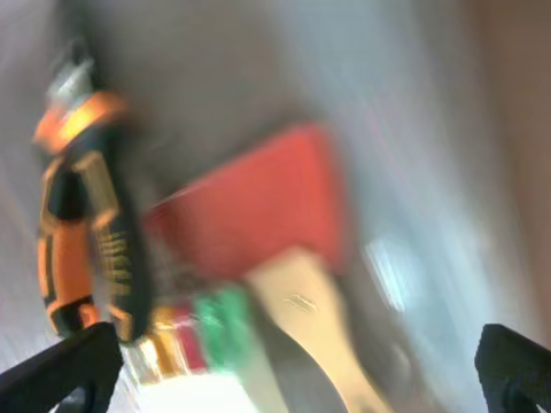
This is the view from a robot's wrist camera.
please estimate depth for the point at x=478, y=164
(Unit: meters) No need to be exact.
0.20 meters.
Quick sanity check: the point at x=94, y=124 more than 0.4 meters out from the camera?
No.
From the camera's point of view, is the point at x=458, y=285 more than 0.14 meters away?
Yes.
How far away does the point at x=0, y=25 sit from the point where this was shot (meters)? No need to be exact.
0.17 meters.
